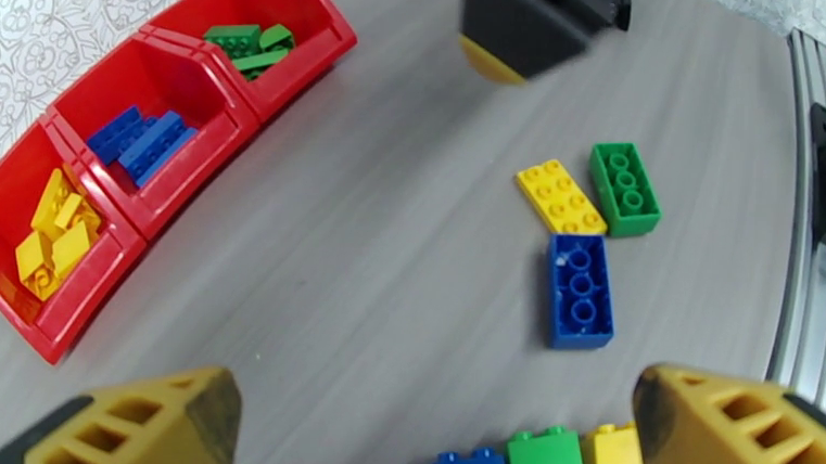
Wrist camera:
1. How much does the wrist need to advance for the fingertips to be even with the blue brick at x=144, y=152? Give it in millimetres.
218 millimetres
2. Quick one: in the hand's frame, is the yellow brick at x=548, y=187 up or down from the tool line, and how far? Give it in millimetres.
Down: 50 millimetres
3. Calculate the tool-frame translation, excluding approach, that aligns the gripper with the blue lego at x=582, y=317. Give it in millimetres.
Right: 84 millimetres / down: 87 millimetres
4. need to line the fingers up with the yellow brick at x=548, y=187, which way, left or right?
Right
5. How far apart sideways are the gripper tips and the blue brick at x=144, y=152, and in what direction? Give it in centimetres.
Left: 21.8 centimetres
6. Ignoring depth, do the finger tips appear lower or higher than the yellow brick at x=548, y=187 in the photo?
Lower
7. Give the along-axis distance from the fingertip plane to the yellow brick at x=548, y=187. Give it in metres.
0.196 metres
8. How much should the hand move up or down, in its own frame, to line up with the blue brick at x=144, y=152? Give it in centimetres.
Down: 3.2 centimetres
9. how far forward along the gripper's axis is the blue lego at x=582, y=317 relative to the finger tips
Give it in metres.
0.112 metres
